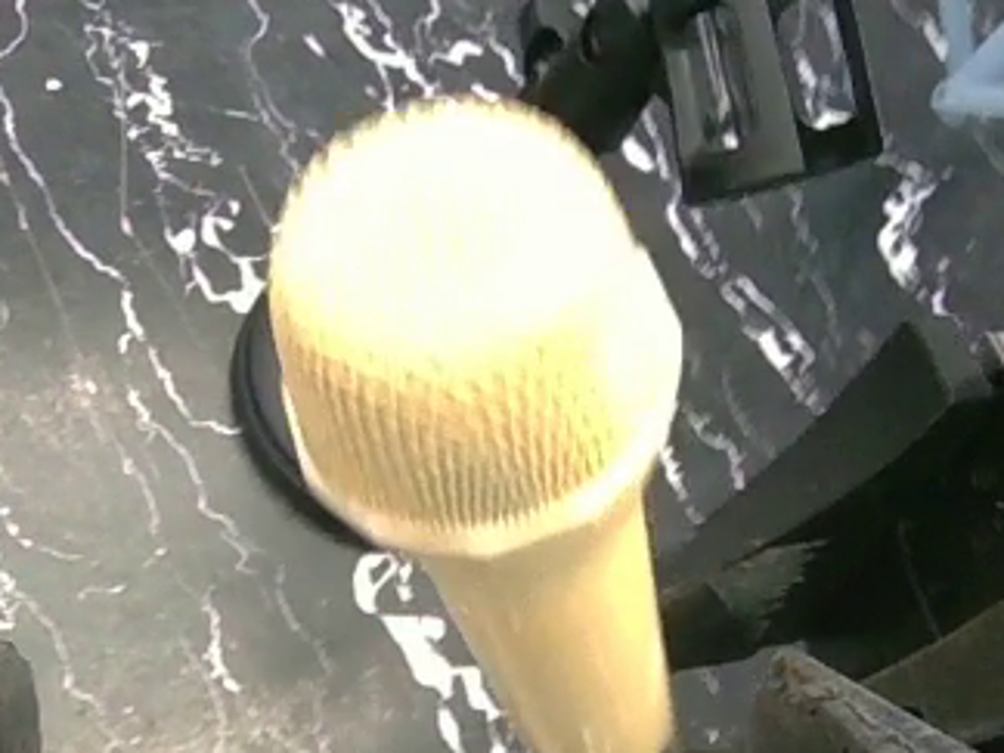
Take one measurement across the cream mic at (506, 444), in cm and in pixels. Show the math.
Physical size ≈ 4.3 cm
Edges: (343, 520), (680, 364)
Size in the image = √((680 − 343)² + (520 − 364)²) = 371 px
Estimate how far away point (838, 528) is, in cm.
27.6
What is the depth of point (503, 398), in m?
0.142
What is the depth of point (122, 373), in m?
0.430
